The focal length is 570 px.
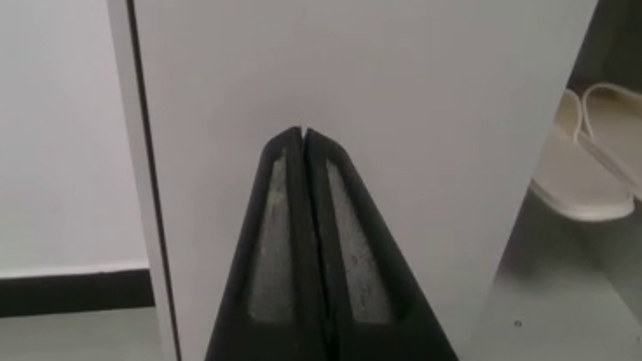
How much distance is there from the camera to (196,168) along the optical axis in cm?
31.1

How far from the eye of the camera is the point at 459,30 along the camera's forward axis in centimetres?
29.7

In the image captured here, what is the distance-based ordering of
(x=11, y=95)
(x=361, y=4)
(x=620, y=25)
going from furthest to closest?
(x=620, y=25) → (x=11, y=95) → (x=361, y=4)

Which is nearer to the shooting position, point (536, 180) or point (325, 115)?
point (325, 115)

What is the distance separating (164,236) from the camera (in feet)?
1.096

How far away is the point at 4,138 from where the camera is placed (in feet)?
1.872

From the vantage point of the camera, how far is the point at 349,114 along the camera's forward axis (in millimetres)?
313

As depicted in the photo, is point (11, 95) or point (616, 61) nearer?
point (11, 95)

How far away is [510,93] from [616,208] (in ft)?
0.541

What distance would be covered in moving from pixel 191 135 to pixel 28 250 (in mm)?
474

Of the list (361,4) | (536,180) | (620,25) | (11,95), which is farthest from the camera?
(620,25)

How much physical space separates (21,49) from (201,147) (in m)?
0.329

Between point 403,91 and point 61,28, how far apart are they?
14.40 inches

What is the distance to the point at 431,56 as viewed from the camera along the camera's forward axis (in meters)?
0.303

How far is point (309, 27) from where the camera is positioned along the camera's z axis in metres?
0.277

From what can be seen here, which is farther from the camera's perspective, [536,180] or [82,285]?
[82,285]

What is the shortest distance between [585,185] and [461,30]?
21.9cm

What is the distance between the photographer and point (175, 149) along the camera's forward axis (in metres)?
0.300

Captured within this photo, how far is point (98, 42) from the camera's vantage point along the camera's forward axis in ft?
1.740

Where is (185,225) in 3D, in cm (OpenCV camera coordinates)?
(-8.0, 2.7, 33.4)

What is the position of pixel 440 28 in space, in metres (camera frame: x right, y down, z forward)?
(0.059, -0.076, 0.295)

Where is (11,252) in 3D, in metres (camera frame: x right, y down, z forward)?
(-0.374, 0.087, 0.657)

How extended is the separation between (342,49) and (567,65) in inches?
4.98
